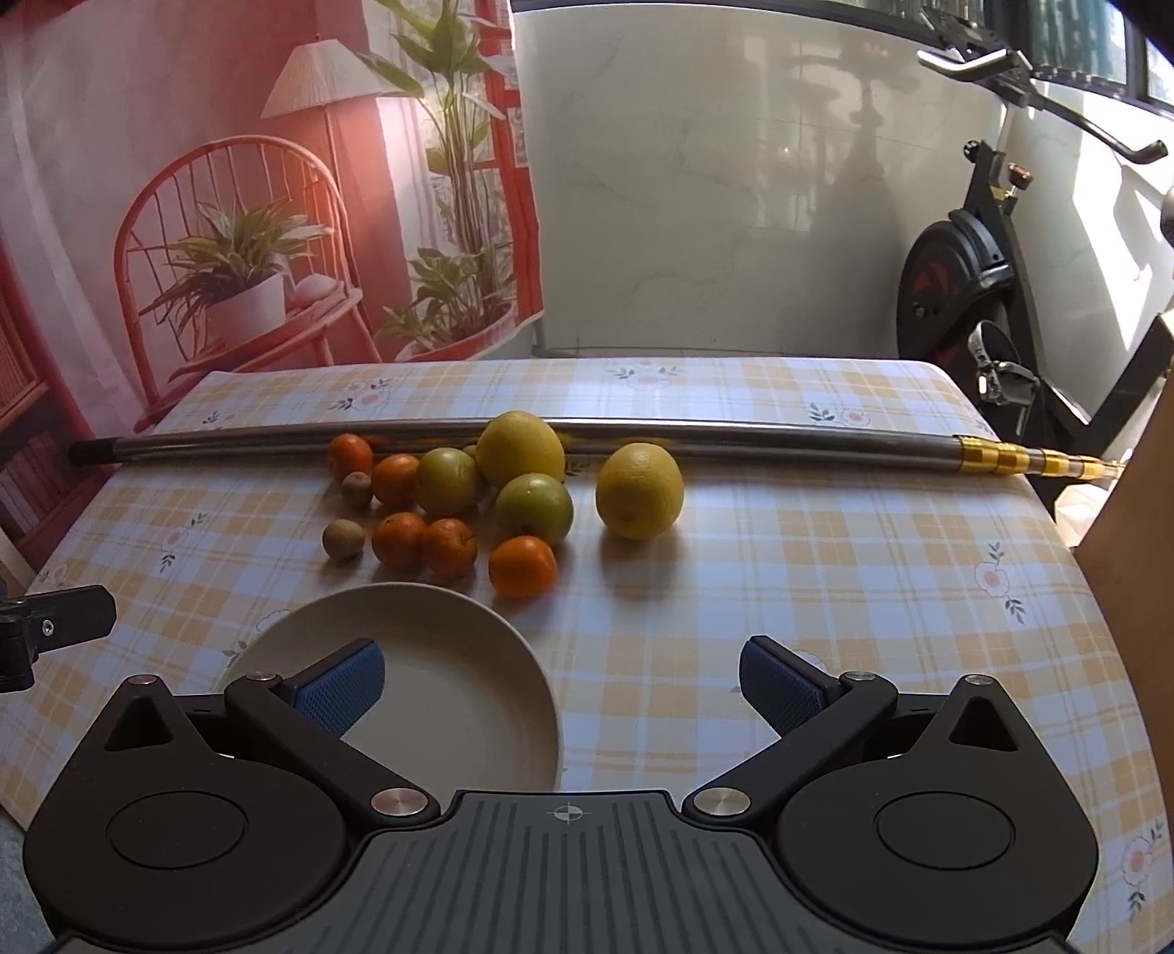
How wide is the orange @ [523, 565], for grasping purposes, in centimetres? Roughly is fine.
About 4 cm.

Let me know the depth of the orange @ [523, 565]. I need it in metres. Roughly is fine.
About 0.30 m.

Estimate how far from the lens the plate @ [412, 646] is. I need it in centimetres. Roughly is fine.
About 29 cm.

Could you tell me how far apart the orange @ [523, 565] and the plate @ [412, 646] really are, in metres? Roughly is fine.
About 0.08 m.

